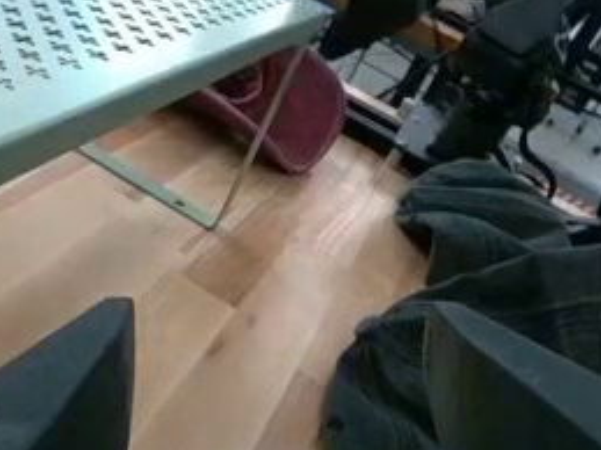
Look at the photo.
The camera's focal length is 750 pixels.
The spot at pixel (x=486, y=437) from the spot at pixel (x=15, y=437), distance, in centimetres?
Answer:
Best guess: 5.3 centimetres.
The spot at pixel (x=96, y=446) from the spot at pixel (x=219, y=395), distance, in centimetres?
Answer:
Best guess: 28.5 centimetres.
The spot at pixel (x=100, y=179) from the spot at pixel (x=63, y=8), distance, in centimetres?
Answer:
Best guess: 24.1 centimetres.
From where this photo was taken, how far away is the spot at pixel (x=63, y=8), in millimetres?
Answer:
The depth is 249 millimetres.
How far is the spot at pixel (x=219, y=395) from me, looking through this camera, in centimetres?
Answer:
About 36.1 centimetres from the camera.
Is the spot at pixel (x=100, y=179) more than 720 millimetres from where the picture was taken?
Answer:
no
